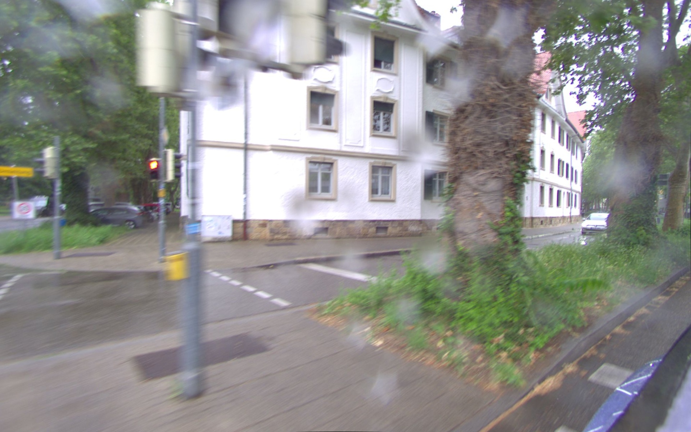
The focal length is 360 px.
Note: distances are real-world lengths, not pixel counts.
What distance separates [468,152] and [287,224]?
11.2 meters

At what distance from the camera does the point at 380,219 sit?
1696cm

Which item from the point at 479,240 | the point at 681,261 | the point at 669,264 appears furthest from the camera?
the point at 681,261

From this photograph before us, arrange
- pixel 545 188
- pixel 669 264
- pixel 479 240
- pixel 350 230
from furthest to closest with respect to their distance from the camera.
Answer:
1. pixel 545 188
2. pixel 350 230
3. pixel 669 264
4. pixel 479 240

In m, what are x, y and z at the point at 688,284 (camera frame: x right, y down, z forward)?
(7.10, 1.42, 7.30)

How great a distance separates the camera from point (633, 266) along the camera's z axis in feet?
25.9

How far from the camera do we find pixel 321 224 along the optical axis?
15815 mm

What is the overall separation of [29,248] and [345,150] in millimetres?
12227

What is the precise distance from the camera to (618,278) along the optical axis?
679 centimetres

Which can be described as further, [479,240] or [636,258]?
[636,258]

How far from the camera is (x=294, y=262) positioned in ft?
34.8

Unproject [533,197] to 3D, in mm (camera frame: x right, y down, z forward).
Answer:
(15261, -1065, 28225)

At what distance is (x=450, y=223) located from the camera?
497 centimetres

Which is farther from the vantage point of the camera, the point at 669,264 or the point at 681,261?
the point at 681,261

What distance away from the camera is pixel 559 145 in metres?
33.4

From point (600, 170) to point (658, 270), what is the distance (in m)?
82.5

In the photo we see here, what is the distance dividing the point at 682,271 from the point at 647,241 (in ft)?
4.72

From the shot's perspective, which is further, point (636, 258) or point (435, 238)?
point (636, 258)

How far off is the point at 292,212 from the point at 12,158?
36.8 feet

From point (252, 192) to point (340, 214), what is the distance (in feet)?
13.2

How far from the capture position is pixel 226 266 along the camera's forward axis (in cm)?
983

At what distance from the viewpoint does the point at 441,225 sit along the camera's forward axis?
4.97 metres

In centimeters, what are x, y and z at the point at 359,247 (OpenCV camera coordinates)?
(68, 127, 1310)
